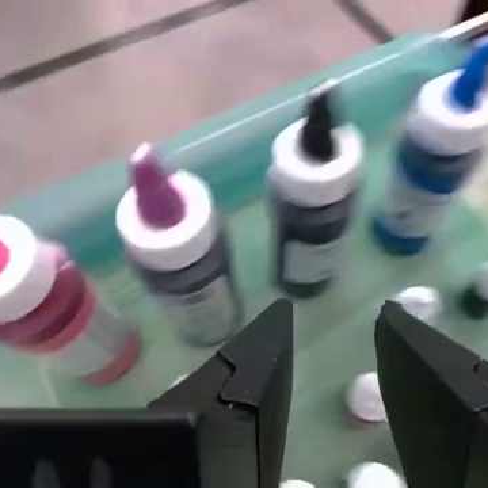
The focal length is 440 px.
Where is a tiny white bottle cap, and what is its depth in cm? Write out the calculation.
Location: (366, 405)
Endpoints: (359, 375), (369, 420)
Size in the image = √((369 − 359)² + (420 − 375)²) = 46 px
Real size ≈ 1.9 cm
Distance from the camera = focal length × real size ÷ size in the image = 440 × 1.9 ÷ 46 = 18.2 cm
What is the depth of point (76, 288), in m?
0.136
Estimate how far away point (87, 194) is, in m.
0.203
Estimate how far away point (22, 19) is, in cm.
143.4
